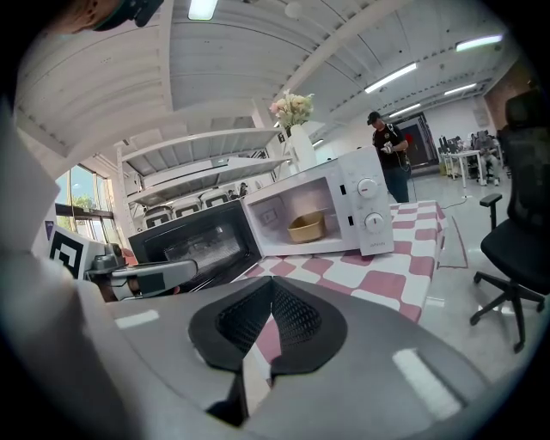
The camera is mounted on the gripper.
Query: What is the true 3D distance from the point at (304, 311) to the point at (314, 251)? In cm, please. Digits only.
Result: 32.5
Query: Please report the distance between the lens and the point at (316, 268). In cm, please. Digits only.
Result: 32.2
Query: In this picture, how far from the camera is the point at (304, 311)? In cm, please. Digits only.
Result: 6.6
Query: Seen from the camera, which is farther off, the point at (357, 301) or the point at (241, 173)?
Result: point at (241, 173)
